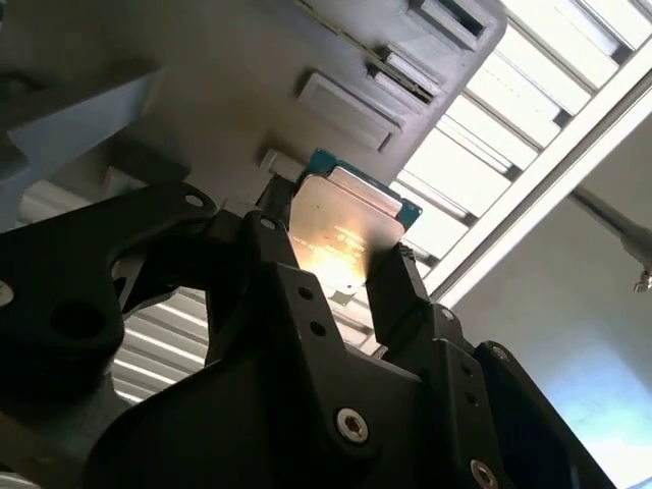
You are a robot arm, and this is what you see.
the surface at (566, 329) rearward offset from the surface at (557, 126)	1211 mm
closer: the surface at (91, 202) or the surface at (39, 242)	the surface at (39, 242)
the surface at (265, 18) range from camera	201 mm
measured depth of the surface at (131, 351)	333 mm
the surface at (408, 239) distance to camera	278 mm
